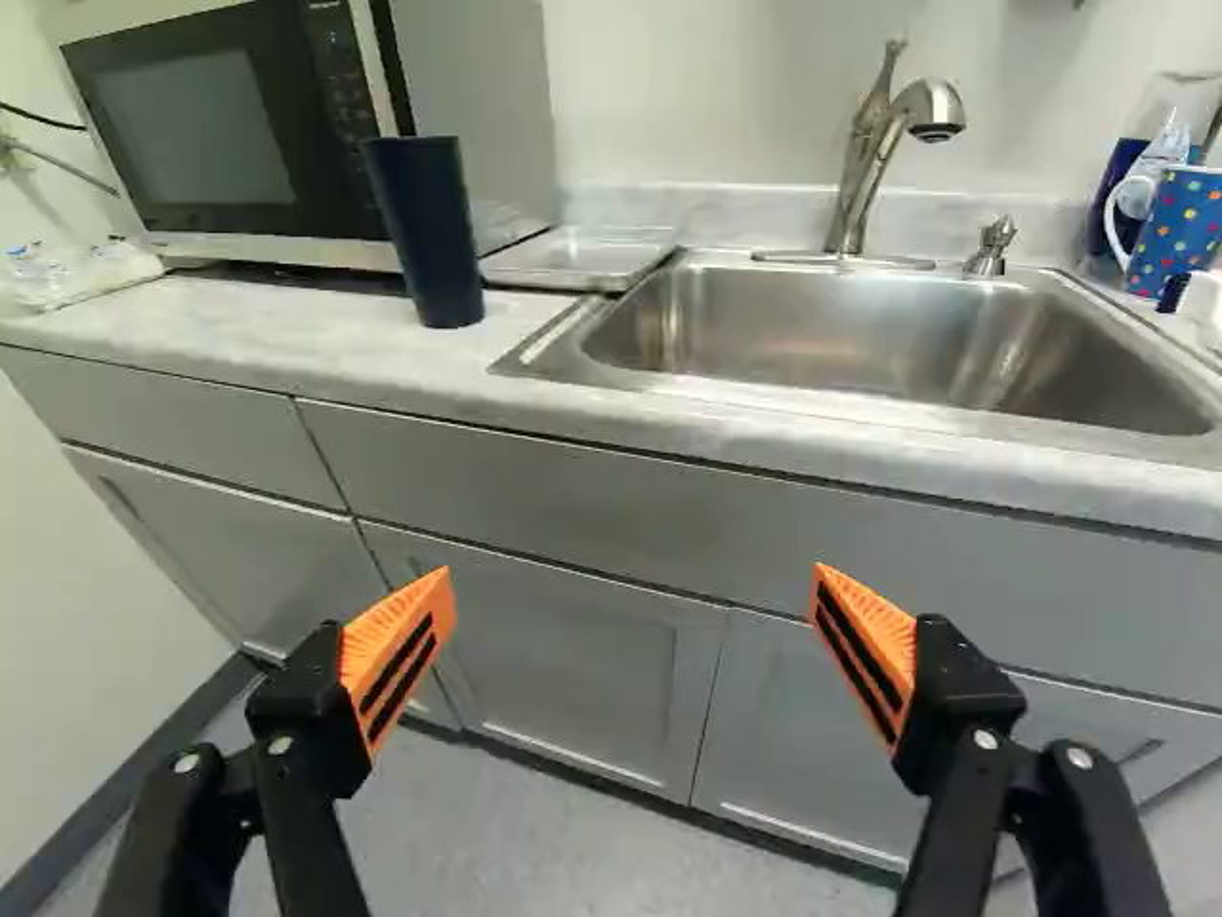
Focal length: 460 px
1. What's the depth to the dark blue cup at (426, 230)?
around 0.434 m
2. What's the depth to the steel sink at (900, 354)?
around 0.687 m
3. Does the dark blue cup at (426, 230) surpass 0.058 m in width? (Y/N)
Y
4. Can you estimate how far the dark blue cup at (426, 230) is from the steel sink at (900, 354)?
around 0.657 m
